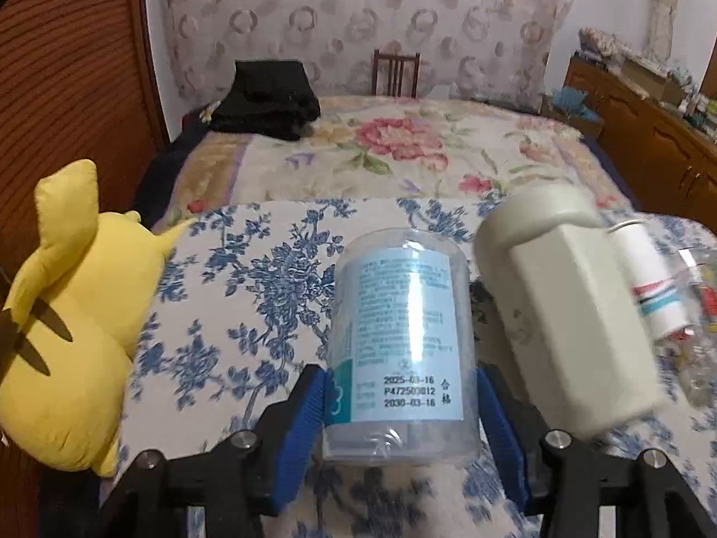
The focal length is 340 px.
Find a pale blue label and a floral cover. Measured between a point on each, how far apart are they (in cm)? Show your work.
Pale blue label: pixel (403, 337), depth ≈ 11.1 cm
Floral cover: pixel (395, 153), depth ≈ 88.9 cm
Difference across the image ≈ 37.5 cm
Depth difference = 88.9 - 11.1 = 77.8 cm
Straight-line distance = √(difference across the image² + depth difference²) = √(37.5² + 77.8²) = 86.4 cm
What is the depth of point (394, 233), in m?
0.14
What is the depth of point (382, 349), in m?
0.11
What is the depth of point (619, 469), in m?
0.07
